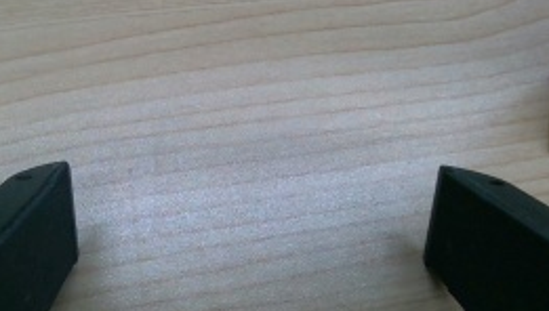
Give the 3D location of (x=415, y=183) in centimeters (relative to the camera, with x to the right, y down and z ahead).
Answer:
(3.4, 0.7, 11.8)

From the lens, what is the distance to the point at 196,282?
3.85 inches

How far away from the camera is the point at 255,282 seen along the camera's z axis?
10.0cm

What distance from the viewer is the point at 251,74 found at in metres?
0.128

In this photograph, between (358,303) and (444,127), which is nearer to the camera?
(358,303)

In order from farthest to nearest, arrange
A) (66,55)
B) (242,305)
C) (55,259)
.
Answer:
(66,55)
(242,305)
(55,259)

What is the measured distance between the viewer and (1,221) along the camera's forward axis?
6.2 centimetres

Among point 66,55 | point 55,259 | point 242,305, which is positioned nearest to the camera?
point 55,259

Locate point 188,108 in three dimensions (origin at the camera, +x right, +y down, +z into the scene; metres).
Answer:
(-0.023, -0.013, 0.120)

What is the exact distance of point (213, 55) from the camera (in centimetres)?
13.0

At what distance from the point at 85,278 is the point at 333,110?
0.247 ft

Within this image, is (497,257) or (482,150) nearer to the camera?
(497,257)

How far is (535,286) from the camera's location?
0.236ft

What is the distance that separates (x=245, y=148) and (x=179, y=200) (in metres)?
0.022

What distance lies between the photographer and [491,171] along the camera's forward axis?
0.123 meters

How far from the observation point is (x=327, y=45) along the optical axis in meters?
0.137

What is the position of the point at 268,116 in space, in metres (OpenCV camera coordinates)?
(-0.002, -0.010, 0.122)

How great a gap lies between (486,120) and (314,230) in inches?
2.30

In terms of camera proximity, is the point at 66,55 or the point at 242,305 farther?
the point at 66,55

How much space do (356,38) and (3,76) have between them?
0.333 feet

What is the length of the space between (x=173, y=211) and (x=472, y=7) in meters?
0.113

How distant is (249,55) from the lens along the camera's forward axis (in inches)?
5.17

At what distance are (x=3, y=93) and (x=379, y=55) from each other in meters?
0.106
